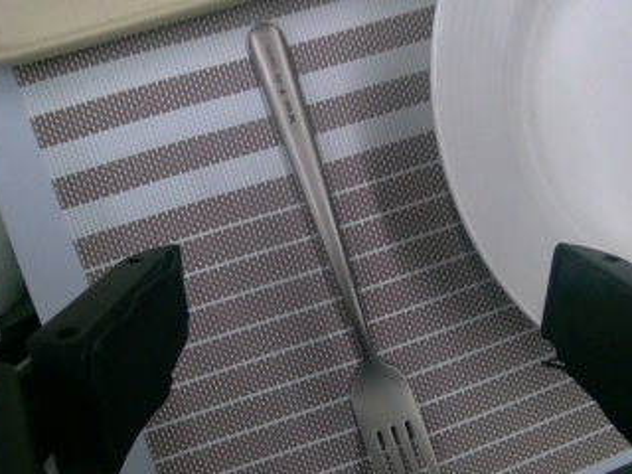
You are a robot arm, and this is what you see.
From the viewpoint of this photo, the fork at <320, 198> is 16 centimeters away.
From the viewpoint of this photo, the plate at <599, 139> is 16 centimeters away.
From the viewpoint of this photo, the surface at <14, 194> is 15 centimeters away.
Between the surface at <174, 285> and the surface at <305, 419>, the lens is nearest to the surface at <174, 285>.
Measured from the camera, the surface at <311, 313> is 16 centimeters away.
